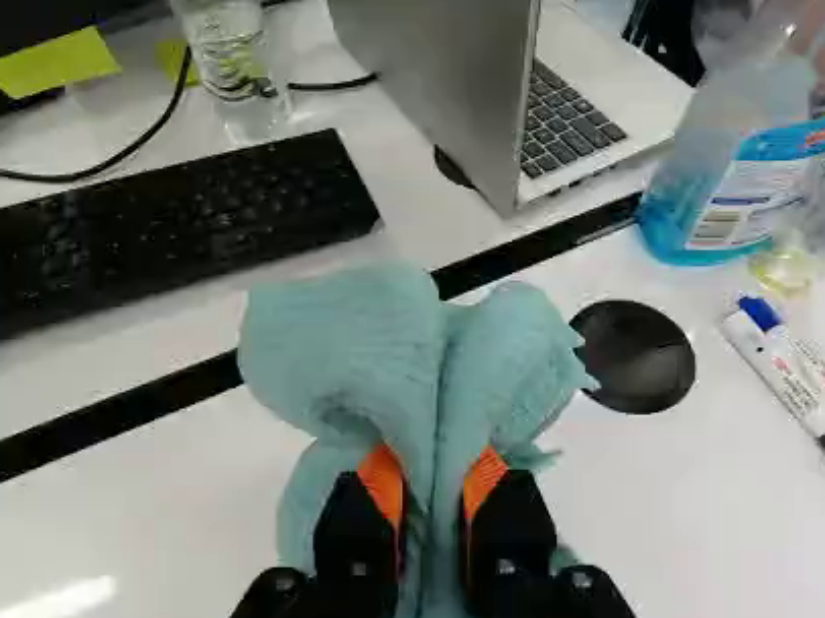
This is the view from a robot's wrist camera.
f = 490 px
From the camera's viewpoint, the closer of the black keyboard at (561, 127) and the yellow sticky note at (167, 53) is the black keyboard.
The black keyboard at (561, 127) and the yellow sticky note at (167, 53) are 16.3 inches apart.
